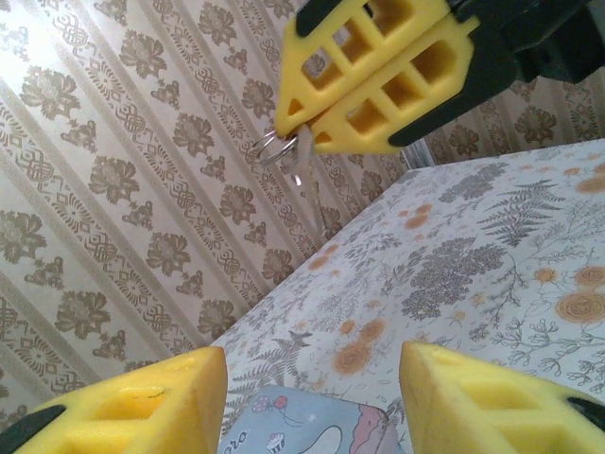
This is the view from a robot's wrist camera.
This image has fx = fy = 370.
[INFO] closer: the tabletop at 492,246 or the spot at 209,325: tabletop at 492,246
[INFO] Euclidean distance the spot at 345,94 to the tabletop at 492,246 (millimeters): 407
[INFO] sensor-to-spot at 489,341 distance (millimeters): 330
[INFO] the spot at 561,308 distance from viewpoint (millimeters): 321
